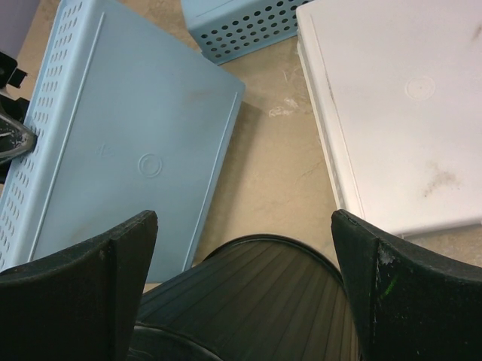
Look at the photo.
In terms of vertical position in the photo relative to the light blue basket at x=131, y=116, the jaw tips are further down.
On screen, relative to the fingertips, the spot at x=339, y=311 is lower.
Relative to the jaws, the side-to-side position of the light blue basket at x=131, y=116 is 11 cm to the left.
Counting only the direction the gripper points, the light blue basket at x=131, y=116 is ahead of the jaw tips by 15 cm.
